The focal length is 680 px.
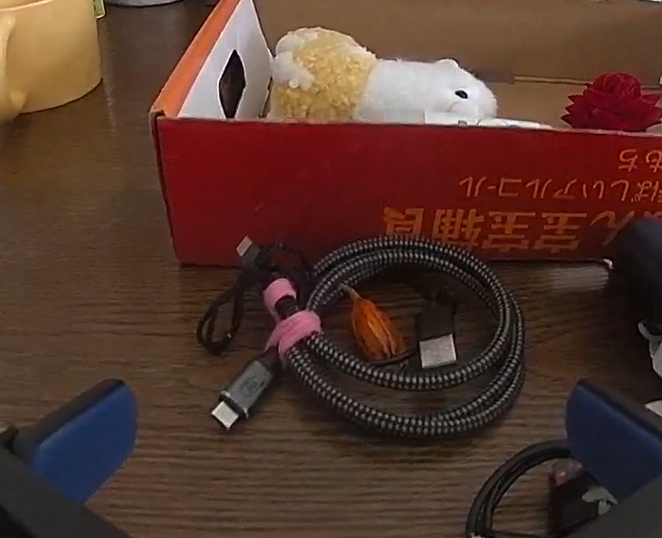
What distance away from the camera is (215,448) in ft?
0.714

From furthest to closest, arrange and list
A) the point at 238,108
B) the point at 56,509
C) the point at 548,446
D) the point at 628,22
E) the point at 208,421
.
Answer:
the point at 628,22 → the point at 238,108 → the point at 208,421 → the point at 548,446 → the point at 56,509

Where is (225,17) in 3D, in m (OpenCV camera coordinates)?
(-0.060, -0.140, 0.358)

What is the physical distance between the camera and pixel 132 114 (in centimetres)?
41.7

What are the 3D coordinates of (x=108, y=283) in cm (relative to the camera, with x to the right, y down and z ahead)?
(-9.7, 0.7, 28.4)

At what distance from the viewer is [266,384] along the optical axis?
23.2cm

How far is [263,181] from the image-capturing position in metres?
0.258

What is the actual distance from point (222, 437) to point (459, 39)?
0.335 metres

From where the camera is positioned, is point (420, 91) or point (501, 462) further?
point (420, 91)

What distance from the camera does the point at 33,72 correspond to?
40.7 centimetres

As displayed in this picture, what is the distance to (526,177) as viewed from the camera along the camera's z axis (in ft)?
0.839

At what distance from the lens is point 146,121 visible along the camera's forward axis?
41.1 centimetres

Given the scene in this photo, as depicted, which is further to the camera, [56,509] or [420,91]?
[420,91]

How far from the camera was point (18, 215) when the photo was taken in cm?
32.6

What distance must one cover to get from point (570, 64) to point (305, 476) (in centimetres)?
36.9

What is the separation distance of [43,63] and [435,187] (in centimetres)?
29.3

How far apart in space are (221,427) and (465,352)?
9.3 cm

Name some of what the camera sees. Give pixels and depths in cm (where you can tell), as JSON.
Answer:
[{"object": "yellow mug", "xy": [32, 54], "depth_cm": 39.7}, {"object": "coiled braided cable", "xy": [403, 340]}, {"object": "red cardboard box", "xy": [448, 204], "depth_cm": 26.4}, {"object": "plush toy", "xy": [376, 77], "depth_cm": 33.5}]
